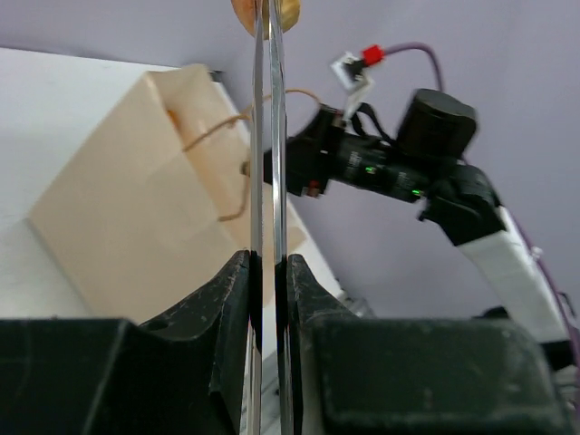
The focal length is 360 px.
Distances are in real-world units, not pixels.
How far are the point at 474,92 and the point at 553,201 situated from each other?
26.0 centimetres

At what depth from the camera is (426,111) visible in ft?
1.104

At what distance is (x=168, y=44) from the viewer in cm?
81.3

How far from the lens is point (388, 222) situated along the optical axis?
86.9 cm

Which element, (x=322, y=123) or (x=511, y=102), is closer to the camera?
(x=322, y=123)

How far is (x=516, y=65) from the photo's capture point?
2.153 ft

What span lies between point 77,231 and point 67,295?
112 millimetres

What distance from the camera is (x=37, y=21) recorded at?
1.982 feet

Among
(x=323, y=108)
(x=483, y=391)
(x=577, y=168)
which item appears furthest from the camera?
(x=577, y=168)

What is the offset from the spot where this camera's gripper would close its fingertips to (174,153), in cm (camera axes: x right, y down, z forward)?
(-9.8, -8.1, 18.9)

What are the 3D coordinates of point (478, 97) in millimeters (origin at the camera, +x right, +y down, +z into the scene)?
(388, -246, 702)

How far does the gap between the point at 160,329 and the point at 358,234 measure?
2.879 ft

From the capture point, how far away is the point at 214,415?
0.072 metres

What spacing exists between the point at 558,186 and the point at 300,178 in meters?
0.575

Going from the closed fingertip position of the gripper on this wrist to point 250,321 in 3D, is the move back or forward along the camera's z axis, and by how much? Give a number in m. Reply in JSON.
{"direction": "back", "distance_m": 0.029}

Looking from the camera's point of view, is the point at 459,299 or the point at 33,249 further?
the point at 459,299

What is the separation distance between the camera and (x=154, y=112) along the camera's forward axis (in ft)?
1.129

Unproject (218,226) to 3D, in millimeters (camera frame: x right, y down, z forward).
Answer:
(-60, 5, 331)

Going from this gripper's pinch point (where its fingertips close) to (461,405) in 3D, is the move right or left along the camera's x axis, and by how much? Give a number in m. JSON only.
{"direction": "right", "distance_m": 0.020}

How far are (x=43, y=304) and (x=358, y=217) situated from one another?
26.92 inches

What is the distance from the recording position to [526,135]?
2.217ft

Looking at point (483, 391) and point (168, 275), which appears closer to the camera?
point (483, 391)

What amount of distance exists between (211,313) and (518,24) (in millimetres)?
806

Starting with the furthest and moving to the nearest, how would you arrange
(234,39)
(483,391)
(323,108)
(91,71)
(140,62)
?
(234,39) → (140,62) → (91,71) → (323,108) → (483,391)

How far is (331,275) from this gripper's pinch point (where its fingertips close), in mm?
804

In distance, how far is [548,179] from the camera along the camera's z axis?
2.215 feet

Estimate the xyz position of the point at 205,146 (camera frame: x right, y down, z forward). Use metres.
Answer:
(-0.100, -0.095, 0.454)
